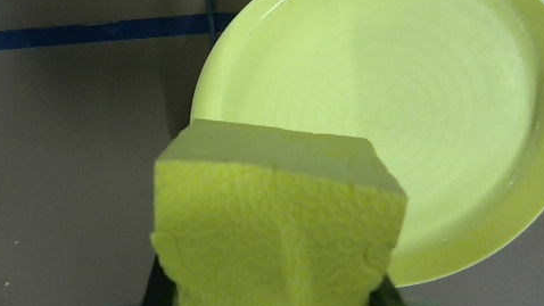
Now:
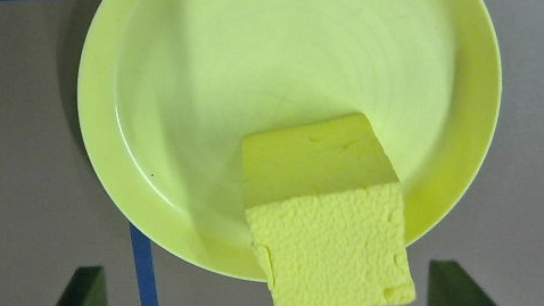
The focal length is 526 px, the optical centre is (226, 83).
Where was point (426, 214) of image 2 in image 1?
[508, 226]
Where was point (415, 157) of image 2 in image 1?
[497, 173]
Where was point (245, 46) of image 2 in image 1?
[339, 76]
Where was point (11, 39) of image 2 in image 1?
[125, 73]
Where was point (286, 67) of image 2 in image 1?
[376, 94]
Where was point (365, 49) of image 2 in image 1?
[451, 76]
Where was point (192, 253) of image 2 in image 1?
hidden
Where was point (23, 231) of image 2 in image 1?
[130, 242]
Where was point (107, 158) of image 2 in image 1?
hidden
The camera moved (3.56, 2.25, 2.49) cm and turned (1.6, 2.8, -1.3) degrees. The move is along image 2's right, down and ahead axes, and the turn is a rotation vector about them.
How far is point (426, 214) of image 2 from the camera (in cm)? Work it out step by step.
Match in image 1: (508, 226)
Lens distortion: small
Corrected for the turn = (508, 226) rotated by (-1.6, -2.8, 1.3) degrees = (474, 244)
Parallax in x = 474 − 426 = 48 px
Pixels from centre = 474 − 226 = 248 px
Depth = (focal length × move right − pixels from centre × move ahead) / parallax = (526 × 3.56 − 248 × 2.49) / 48 = (1872.56 − 617.52) / 48 = 1255.04 / 48 = 26.1 cm
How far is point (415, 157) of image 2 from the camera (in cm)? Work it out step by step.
Match in image 1: (497, 173)
Lens distortion: small
Corrected for the turn = (497, 173) rotated by (-1.6, -2.8, 1.3) degrees = (464, 192)
Parallax in x = 464 − 415 = 49 px
Pixels from centre = 464 − 226 = 238 px
Depth = (focal length × move right − pixels from centre × move ahead) / parallax = (526 × 3.56 − 238 × 2.49) / 49 = (1872.56 − 592.62) / 49 = 1279.94 / 49 = 26.1 cm
